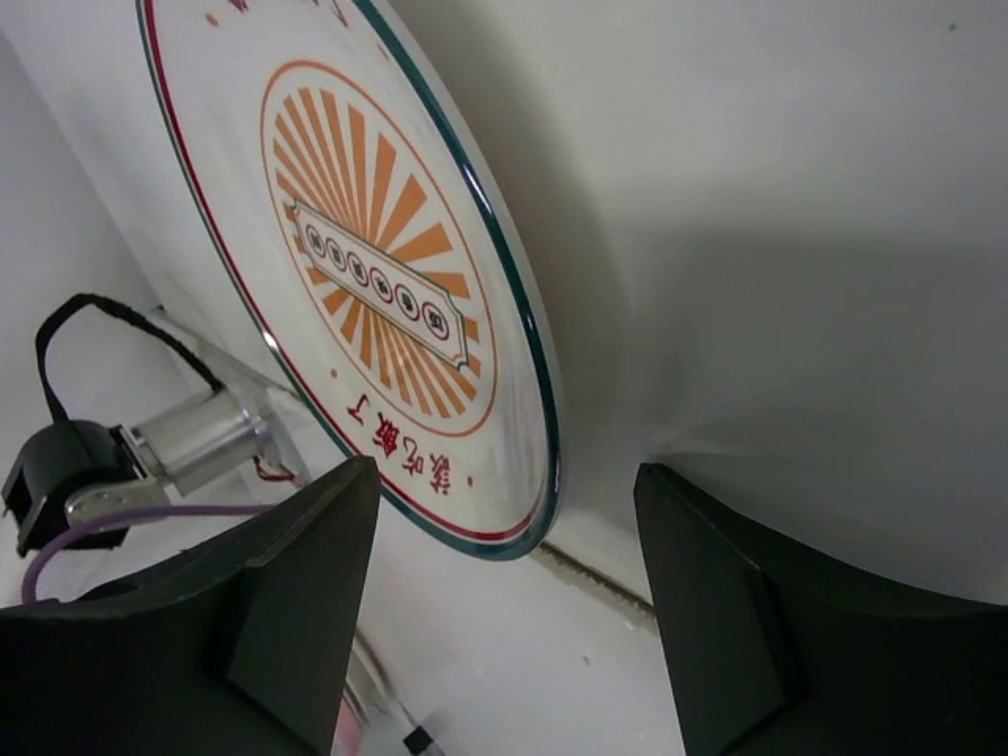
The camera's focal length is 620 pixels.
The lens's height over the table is 8.1 cm.
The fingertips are 2.0 cm off the table.
